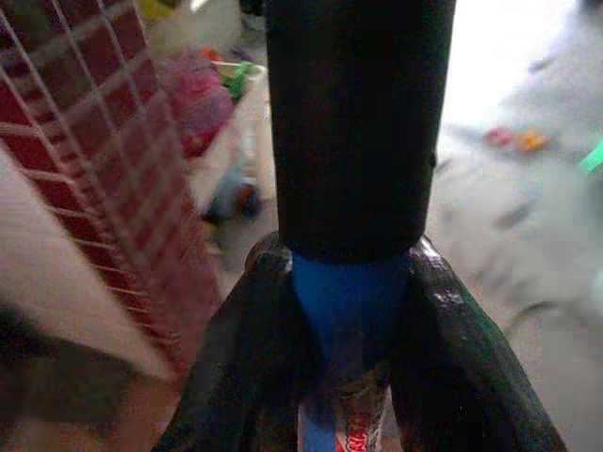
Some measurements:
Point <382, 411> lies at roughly 8.8 centimetres from the camera.
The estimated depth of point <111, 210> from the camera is 36.9 centimetres.
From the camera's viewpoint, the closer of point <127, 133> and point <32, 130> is point <32, 130>.
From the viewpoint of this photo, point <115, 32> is 33.4 centimetres away.
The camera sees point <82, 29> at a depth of 29.8 centimetres.
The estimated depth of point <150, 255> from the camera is 45.1 centimetres.
